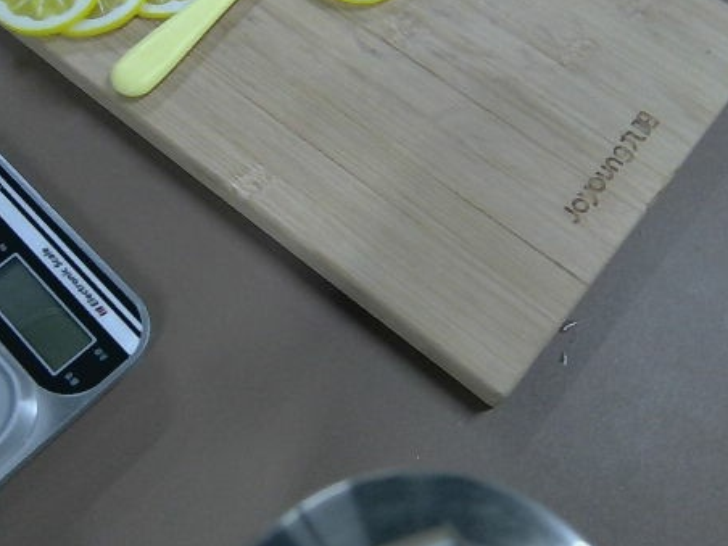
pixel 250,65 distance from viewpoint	353 millimetres.
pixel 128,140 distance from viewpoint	352 millimetres.
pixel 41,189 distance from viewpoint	338 millimetres.
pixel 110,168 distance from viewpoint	345 millimetres.
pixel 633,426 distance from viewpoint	317 millimetres.
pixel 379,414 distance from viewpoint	310 millimetres.
